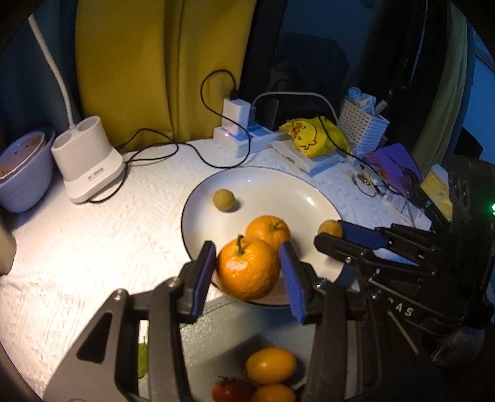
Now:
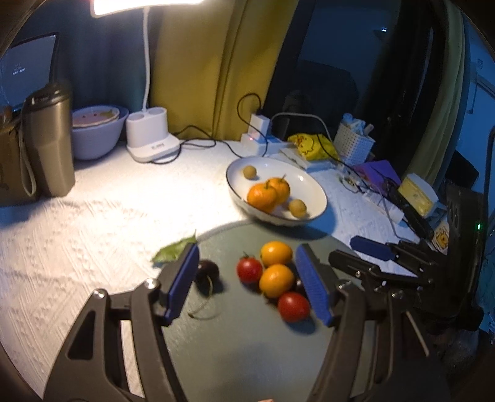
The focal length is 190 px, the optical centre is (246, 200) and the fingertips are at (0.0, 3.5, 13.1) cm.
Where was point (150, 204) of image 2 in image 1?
[86, 283]
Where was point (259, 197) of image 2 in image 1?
[239, 275]
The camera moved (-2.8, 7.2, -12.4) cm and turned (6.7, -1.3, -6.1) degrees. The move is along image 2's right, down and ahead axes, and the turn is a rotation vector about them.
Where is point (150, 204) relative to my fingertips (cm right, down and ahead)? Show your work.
In image 1: (86, 283)
Lens distortion: too large to triangulate
Depth by eye ≈ 24.1 cm
Right of the camera ≈ -13.4 cm
Down from the camera ≈ 0.6 cm
Offset = (right, down, depth) - fingertips = (-13.4, 0.6, 24.1) - (0.0, 3.5, 13.1) = (-13.4, -2.9, 11.0) cm
Between the fingers? no
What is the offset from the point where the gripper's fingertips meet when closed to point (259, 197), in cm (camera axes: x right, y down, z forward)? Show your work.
In image 1: (239, 275)
Lens distortion: small
Without the rotation = (239, 275) rotated by (-6.7, 1.3, 6.1) degrees = (233, 301)
Parallax in y = 301 - 197 = 104 px
Pixels from centre = 301 - 200 = 101 px
Depth = (focal length × move down - pixels from centre × move ahead) / parallax = (190 × 7.2 - 101 × (-12.4)) / 104 = (1368 - (-1252.4)) / 104 = 2620.4 / 104 = 25.2 cm
Right of the camera = (x - centre x) × depth / focal length = (259 - 246) × 25.2 / 190 = 1.7 cm
Down from the camera = (y - centre y) × depth / focal length = (197 - 200) × 25.2 / 190 = -0.4 cm
Offset = (right, down, depth) - fingertips = (1.7, -0.4, 25.2) - (0.0, 3.5, 13.1) = (1.7, -3.9, 12.1) cm
Between the fingers? no
